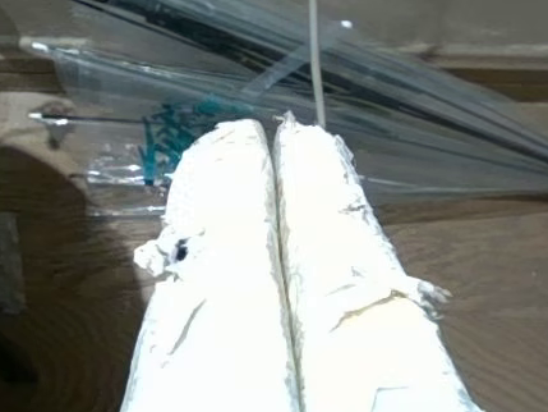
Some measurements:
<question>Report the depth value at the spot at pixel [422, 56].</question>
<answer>Roughly 830 millimeters from the viewpoint.</answer>
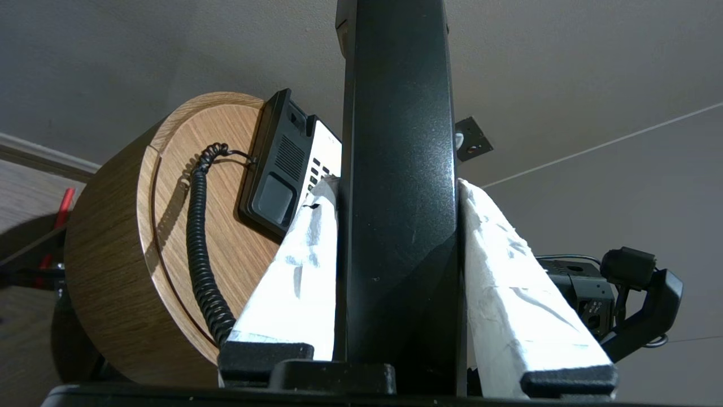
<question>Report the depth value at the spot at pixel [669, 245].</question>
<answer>Roughly 793 millimeters from the viewpoint.</answer>
